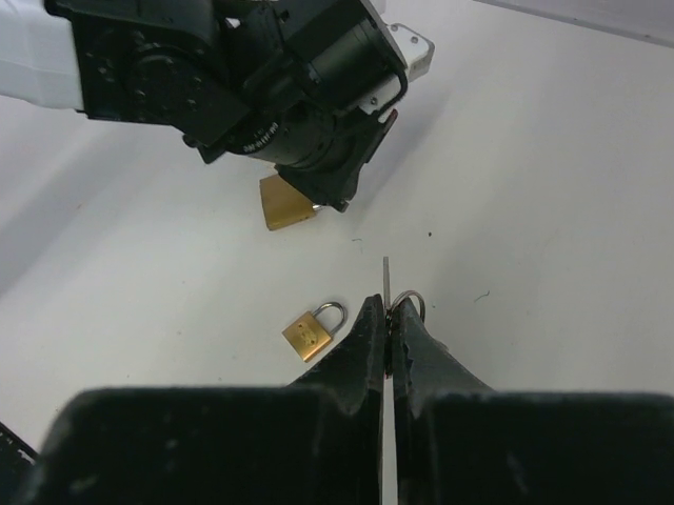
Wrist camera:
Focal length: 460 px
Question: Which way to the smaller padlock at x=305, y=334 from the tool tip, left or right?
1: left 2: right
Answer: 1

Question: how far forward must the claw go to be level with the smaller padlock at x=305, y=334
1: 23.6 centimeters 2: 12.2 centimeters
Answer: 2

